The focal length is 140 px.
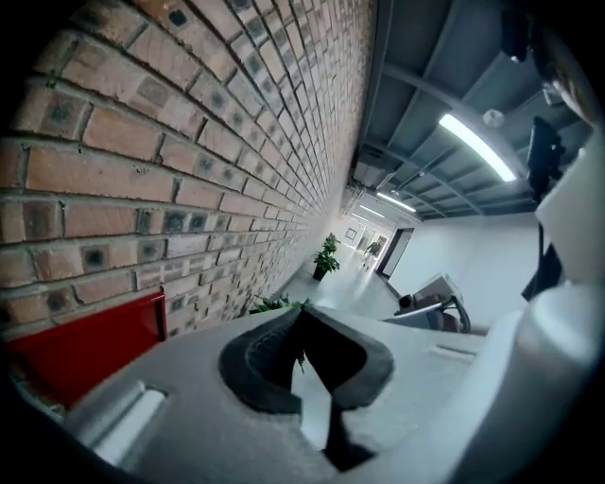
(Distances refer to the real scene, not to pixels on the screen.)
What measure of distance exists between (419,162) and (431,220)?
8.533ft

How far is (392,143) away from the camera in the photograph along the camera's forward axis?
2025 millimetres

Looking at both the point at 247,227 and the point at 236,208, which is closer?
the point at 236,208

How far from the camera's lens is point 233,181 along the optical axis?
13.42 inches

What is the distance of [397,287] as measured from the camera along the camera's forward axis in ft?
12.690

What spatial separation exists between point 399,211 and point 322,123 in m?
4.578

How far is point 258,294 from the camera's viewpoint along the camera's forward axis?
100.2 cm

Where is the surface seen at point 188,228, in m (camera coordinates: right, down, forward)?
(-0.253, -0.024, 0.272)

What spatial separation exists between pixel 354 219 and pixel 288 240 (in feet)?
12.955

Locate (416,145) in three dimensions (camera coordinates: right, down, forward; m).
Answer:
(1.898, -1.553, 1.737)

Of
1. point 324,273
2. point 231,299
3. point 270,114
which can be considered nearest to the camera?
point 270,114

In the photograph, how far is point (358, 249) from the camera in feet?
14.988

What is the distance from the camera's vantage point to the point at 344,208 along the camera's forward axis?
447.1 centimetres

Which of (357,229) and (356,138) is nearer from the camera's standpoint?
(356,138)

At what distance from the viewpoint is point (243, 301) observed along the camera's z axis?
0.767m

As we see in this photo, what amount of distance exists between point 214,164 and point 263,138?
0.569ft

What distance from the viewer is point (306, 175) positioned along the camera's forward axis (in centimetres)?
80.7

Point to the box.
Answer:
(85, 345)
